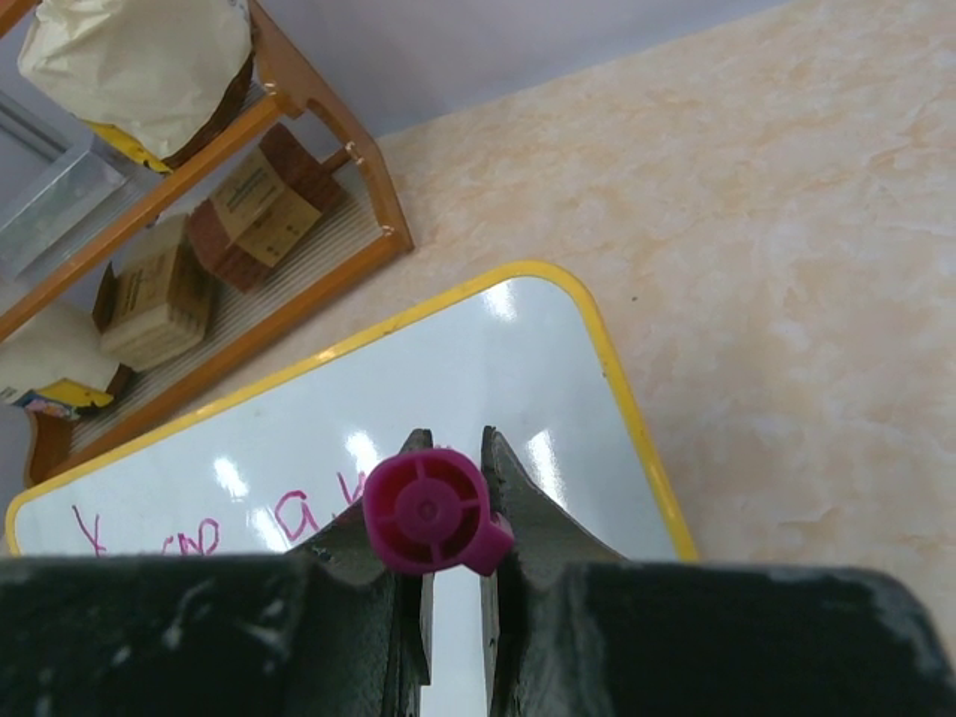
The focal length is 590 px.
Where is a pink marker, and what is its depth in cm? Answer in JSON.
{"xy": [429, 516], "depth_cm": 7.5}
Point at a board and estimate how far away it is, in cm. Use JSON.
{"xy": [493, 389], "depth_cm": 21.0}
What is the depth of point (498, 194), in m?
0.506
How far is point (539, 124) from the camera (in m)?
0.521
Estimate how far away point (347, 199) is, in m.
0.588
